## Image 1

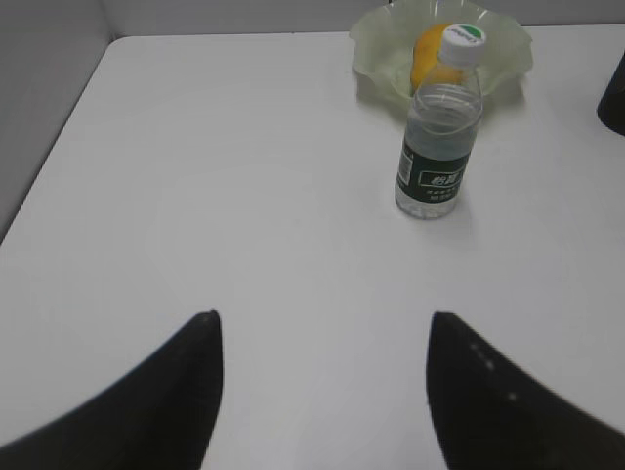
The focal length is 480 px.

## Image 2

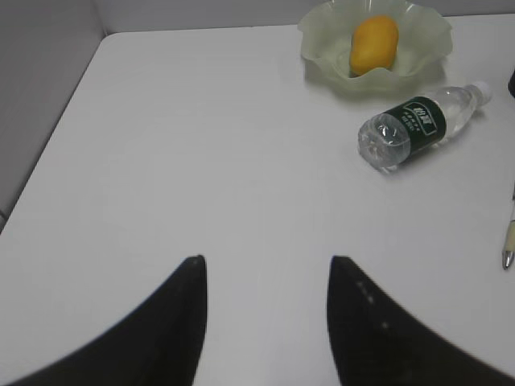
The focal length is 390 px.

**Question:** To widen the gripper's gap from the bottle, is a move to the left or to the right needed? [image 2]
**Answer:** Left.

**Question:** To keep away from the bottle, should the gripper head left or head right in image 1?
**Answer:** Left.

